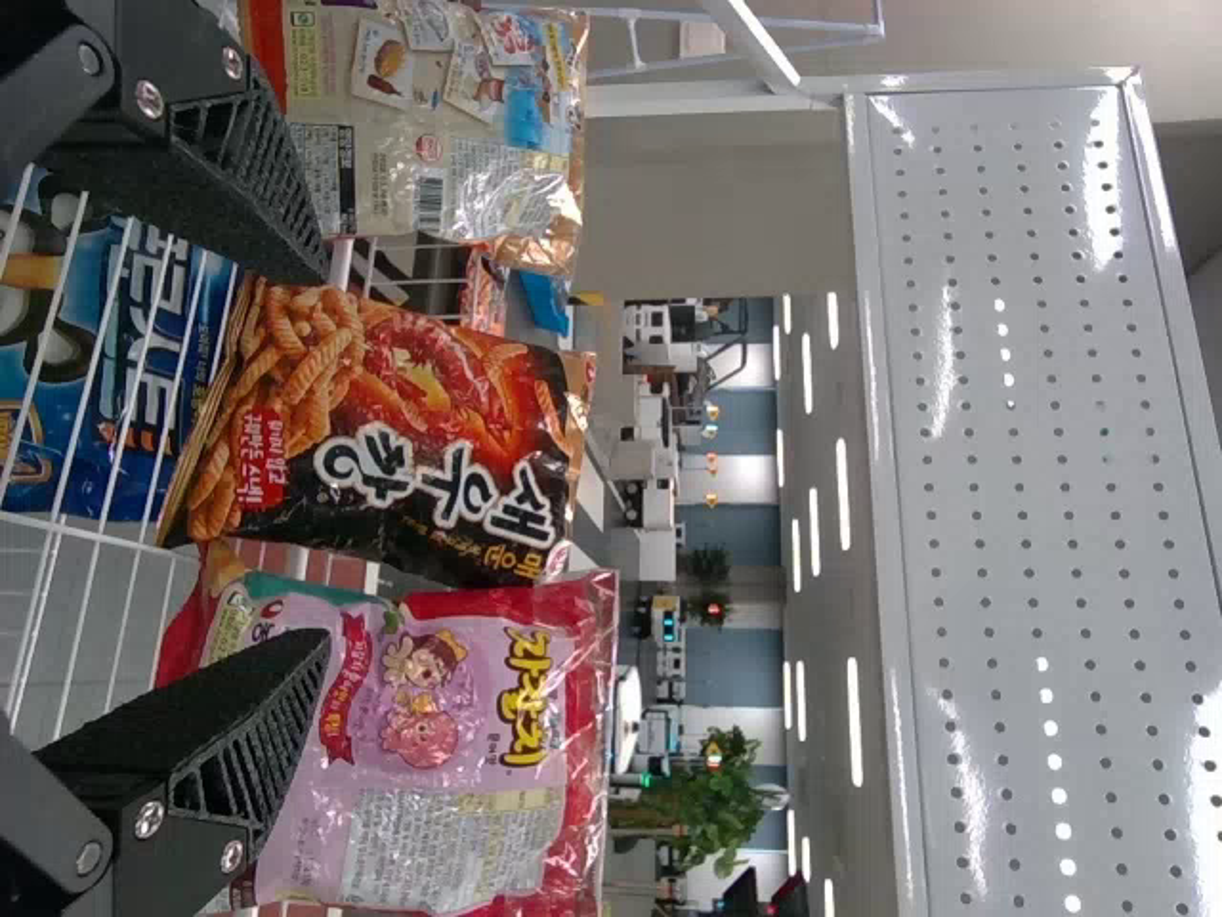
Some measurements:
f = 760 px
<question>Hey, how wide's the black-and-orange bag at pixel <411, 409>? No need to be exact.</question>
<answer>The black-and-orange bag at pixel <411, 409> has a width of 13 cm.</answer>
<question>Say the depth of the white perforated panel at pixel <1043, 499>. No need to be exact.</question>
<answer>The estimated depth of the white perforated panel at pixel <1043, 499> from the camera is 41 cm.</answer>
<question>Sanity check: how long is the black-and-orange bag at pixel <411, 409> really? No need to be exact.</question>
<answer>The overall length of the black-and-orange bag at pixel <411, 409> works out to 18 cm.</answer>
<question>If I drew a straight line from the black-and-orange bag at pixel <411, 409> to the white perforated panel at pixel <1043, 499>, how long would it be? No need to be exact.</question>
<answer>Taking depth into account, the black-and-orange bag at pixel <411, 409> and the white perforated panel at pixel <1043, 499> are 34 cm apart.</answer>
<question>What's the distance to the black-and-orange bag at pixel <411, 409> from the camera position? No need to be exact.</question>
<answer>Measured from the camera, the black-and-orange bag at pixel <411, 409> is 37 cm away.</answer>
